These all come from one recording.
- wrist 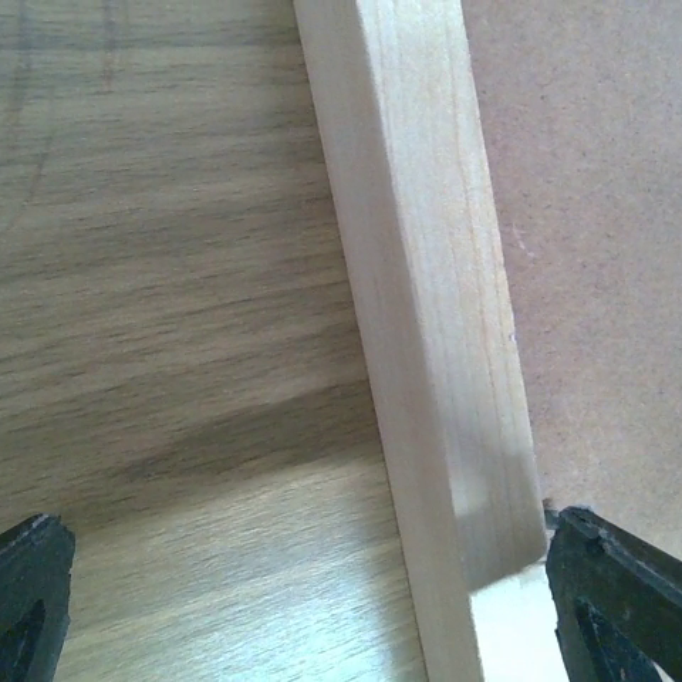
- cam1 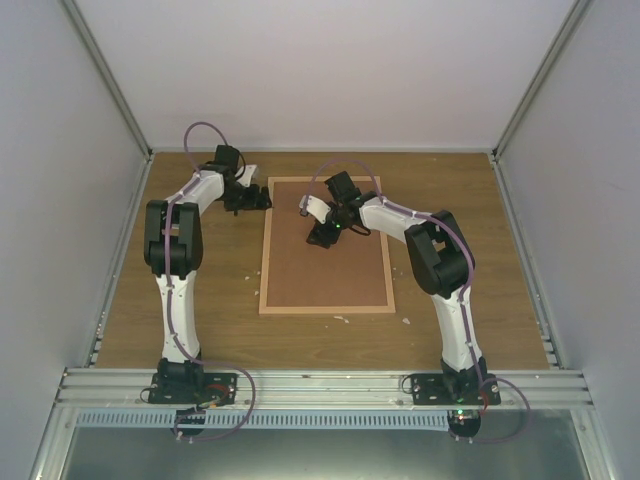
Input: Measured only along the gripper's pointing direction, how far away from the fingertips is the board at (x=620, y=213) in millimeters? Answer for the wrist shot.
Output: 51
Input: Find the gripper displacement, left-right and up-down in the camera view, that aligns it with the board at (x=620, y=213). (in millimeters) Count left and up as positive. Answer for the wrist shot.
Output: -68, +46
